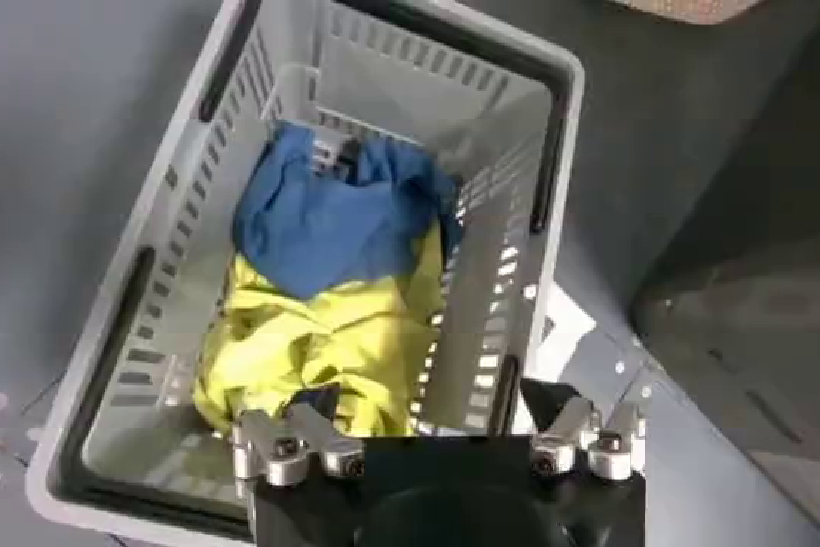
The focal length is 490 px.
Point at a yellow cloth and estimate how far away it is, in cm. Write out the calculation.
Location: (348, 339)
Opposite edges: (216, 322), (435, 332)
Apparent span = √((435 - 216)² + (332 - 322)²) = 219 px
True span ≈ 22.0 cm
Depth = focal length × true span / apparent span = 490 × 22.0 / 219 = 49.2 cm
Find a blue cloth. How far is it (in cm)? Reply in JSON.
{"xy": [329, 226], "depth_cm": 47.0}
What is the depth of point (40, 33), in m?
0.557
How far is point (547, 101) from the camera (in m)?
0.444
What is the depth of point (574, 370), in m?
0.613
